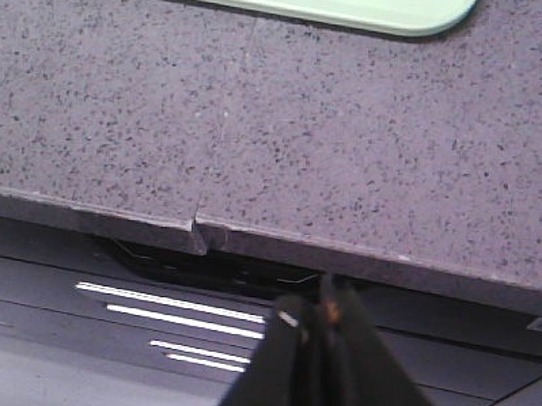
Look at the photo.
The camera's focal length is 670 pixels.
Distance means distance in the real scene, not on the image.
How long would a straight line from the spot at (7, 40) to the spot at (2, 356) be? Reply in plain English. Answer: 99.5 centimetres or so.
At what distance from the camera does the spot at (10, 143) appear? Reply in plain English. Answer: The camera is 33.5 centimetres from the spot at (10, 143).
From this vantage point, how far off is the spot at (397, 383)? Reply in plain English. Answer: It's 8.4 centimetres away.
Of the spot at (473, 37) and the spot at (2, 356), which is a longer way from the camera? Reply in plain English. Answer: The spot at (2, 356) is further away.
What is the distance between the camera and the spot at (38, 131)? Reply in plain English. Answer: The spot at (38, 131) sits about 33.6 centimetres away.
